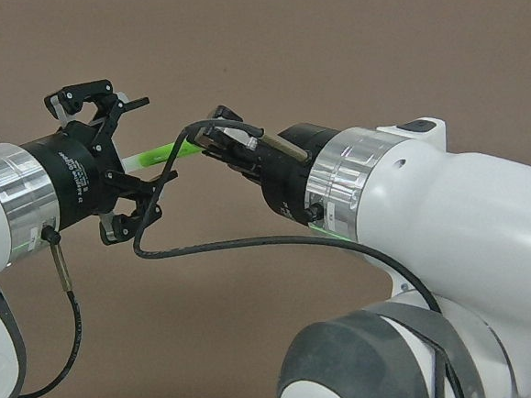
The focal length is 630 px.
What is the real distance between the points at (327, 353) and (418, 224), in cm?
9.2
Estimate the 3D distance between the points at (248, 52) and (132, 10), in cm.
18.1
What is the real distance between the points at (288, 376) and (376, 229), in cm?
10.5
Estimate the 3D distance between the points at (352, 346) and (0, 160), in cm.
27.5
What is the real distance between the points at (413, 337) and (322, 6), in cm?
68.2
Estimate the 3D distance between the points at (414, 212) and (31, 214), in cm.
26.0
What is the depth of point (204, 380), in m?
0.848
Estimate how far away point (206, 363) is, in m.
0.848
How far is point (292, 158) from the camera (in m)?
0.451
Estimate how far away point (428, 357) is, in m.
0.332
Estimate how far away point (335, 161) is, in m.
0.415
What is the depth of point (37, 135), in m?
0.890
